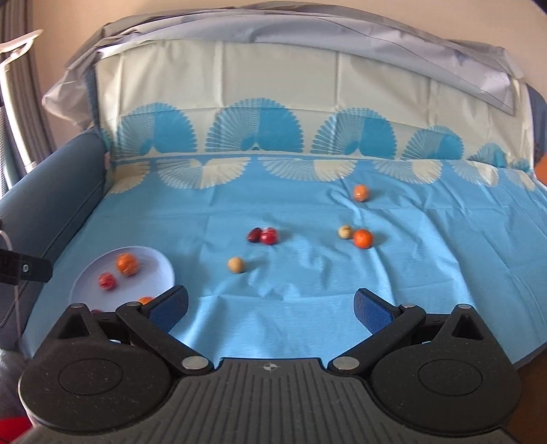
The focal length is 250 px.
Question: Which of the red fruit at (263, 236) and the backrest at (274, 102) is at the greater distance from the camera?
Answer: the backrest

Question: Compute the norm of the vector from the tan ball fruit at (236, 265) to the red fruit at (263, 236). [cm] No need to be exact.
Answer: approx. 8 cm

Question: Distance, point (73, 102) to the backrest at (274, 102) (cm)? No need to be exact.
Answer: approx. 67 cm

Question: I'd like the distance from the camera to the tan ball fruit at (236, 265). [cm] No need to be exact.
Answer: approx. 41 cm

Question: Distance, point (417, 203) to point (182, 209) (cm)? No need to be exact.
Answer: approx. 56 cm

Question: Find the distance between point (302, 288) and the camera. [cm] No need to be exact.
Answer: approx. 39 cm

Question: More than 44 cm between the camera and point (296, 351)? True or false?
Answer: false

